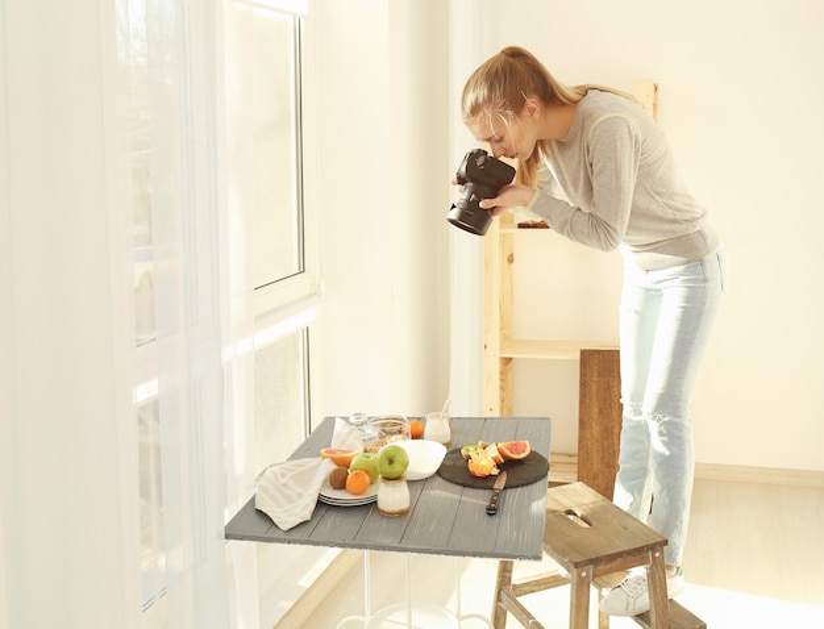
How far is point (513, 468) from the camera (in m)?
1.907
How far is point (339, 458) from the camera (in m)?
1.939
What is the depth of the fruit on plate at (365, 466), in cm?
185.8
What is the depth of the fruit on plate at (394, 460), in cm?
177.3
